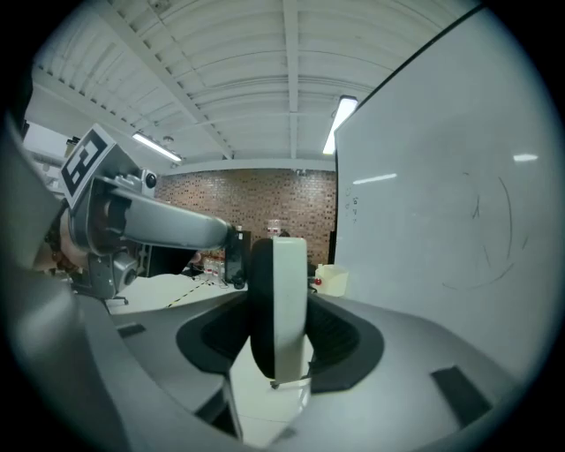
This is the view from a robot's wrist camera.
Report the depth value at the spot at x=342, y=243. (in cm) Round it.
I'd say 57 centimetres.

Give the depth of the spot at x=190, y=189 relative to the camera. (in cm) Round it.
Looks like 300 centimetres.

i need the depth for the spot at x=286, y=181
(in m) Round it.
2.83 metres, roughly.

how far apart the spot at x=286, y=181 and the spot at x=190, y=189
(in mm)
2476 millimetres or so.

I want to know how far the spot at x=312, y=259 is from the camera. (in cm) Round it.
Depth: 270 centimetres.

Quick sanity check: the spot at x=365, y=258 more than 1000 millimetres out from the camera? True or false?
False

